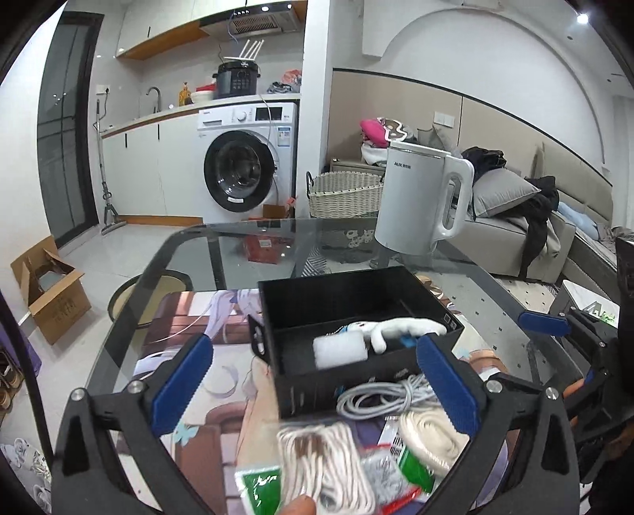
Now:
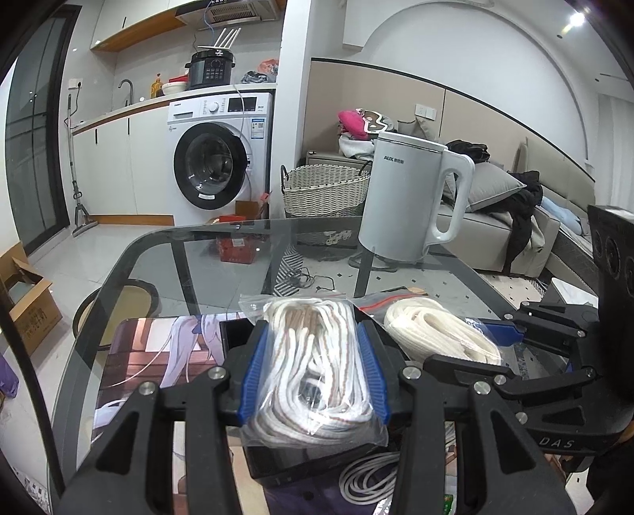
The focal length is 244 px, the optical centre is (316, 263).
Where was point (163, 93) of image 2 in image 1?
[191, 101]
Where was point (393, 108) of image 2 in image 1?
[412, 116]
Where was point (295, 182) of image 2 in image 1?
[320, 187]
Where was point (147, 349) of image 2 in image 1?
[190, 314]
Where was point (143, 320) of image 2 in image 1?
[186, 293]
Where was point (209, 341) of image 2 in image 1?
[244, 308]
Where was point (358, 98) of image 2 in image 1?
[379, 107]
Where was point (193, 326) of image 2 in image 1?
[231, 297]
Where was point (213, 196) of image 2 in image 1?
[242, 200]
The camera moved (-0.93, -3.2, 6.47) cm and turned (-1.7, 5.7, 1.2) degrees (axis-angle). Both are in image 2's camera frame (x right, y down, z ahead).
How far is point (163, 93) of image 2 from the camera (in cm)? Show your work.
In image 1: (191, 101)
Lens distortion: too large to triangulate
Depth by eye ≈ 103.5 cm
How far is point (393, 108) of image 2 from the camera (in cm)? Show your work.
In image 1: (412, 116)
Lens distortion: too large to triangulate
Depth by eye ≈ 145.1 cm
